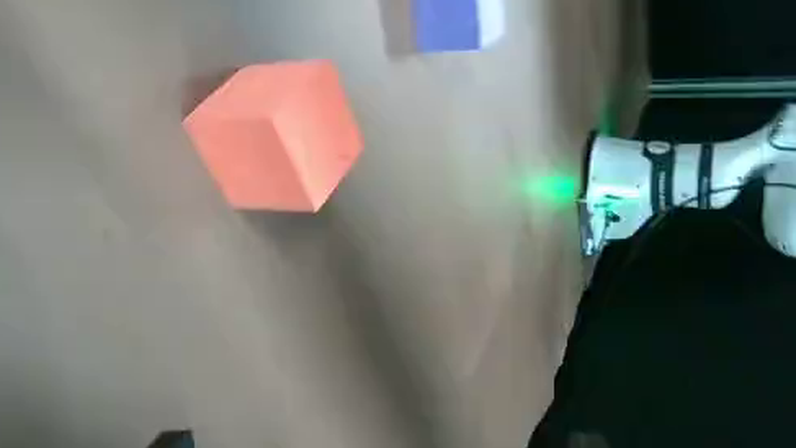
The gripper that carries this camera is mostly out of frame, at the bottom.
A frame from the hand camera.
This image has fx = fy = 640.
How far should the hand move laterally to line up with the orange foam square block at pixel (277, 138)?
It's 2.6 inches left.
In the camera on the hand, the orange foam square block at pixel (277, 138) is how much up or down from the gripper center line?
The orange foam square block at pixel (277, 138) is 3.1 inches up.
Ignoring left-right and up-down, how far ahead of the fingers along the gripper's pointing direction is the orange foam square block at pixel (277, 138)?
It's 6.6 inches.
